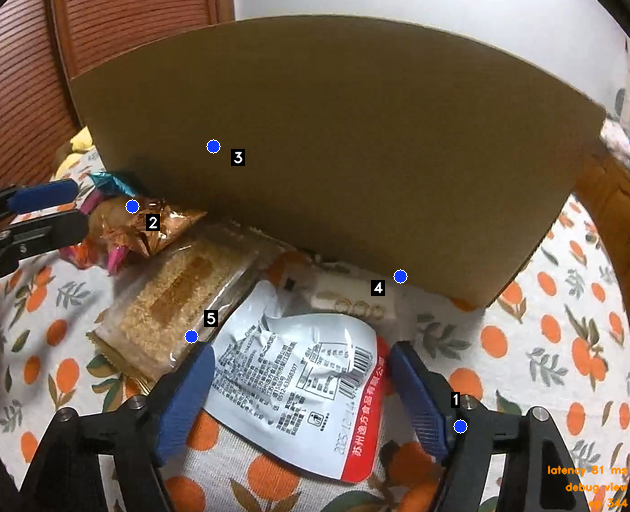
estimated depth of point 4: 5.7 in
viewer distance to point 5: 4.2 in
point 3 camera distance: 4.9 in
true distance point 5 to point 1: 4.2 in
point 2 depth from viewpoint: 5.6 in
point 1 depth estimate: 2.4 in
